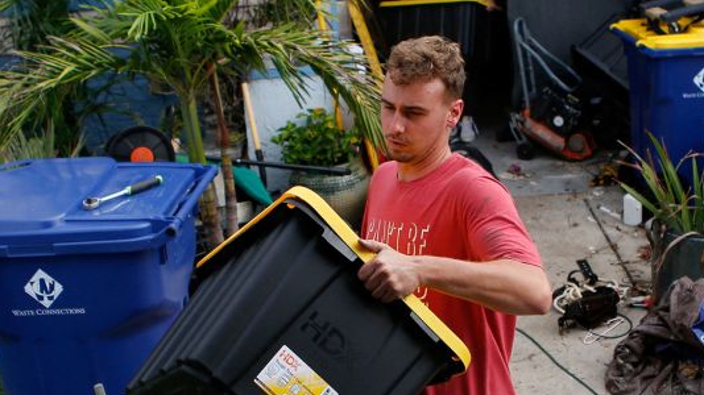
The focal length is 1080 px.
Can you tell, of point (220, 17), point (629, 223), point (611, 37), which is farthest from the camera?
point (611, 37)

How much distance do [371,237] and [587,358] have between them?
2.75 m

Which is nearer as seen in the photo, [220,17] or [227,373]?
[227,373]

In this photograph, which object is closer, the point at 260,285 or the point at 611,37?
the point at 260,285

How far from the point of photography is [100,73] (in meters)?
5.02

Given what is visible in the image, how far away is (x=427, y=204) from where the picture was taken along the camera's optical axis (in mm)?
2501

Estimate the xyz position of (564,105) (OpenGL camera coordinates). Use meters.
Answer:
(1.58, 0.67, -7.97)

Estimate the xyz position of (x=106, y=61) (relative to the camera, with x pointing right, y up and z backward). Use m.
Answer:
(-1.10, 0.61, -4.98)

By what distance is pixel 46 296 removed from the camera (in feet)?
12.1

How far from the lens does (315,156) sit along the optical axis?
655cm

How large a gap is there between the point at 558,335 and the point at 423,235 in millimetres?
3070

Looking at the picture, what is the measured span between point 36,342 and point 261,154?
10.6 ft

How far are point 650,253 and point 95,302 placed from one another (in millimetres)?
3578

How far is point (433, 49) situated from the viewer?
2.49 meters

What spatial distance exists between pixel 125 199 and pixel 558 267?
121 inches

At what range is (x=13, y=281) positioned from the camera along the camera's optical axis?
3686 mm

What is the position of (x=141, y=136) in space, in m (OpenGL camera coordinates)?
(-1.25, 0.36, -6.57)

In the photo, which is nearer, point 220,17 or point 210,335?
point 210,335

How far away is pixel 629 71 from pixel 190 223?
4.20m

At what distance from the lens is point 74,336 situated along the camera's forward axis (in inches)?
148

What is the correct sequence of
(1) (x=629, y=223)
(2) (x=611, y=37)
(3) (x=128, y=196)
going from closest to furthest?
1. (3) (x=128, y=196)
2. (1) (x=629, y=223)
3. (2) (x=611, y=37)

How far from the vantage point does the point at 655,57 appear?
6671 mm

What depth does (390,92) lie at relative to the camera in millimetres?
2485
